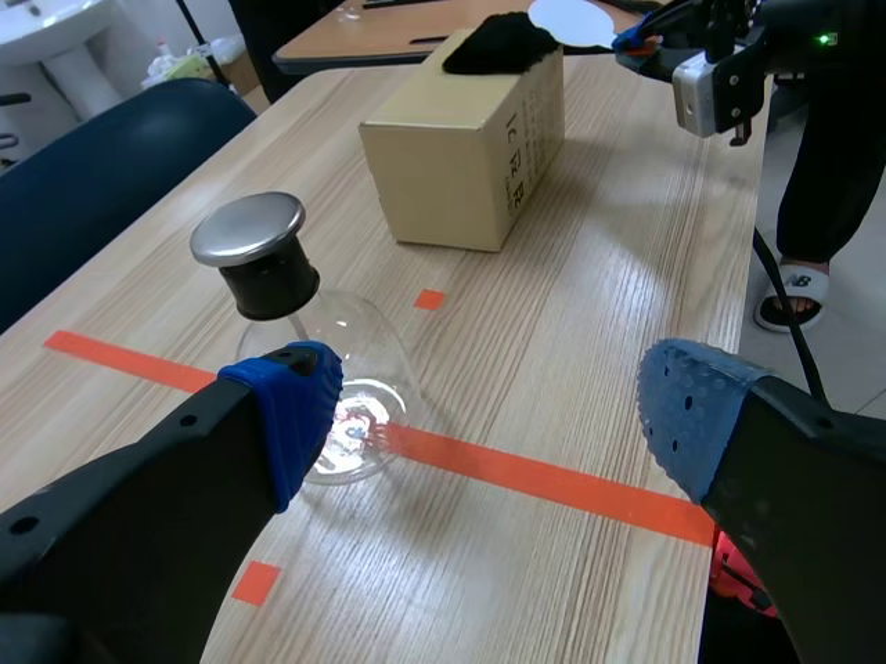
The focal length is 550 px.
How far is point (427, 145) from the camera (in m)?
0.37
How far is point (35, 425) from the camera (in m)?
0.40
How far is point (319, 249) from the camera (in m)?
0.47
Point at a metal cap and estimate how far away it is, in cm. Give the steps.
Position in the image: (247, 228)
Endpoints: (191, 251), (302, 207)
Apparent span = sqrt((302 - 191)^2 + (251 - 207)^2) = 119 px
Real span: about 4.8 cm
Distance from the camera = focal length * real span / apparent span = 550 * 4.8 / 119 = 22.2 cm
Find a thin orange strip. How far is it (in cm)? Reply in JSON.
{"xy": [651, 511], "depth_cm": 26.4}
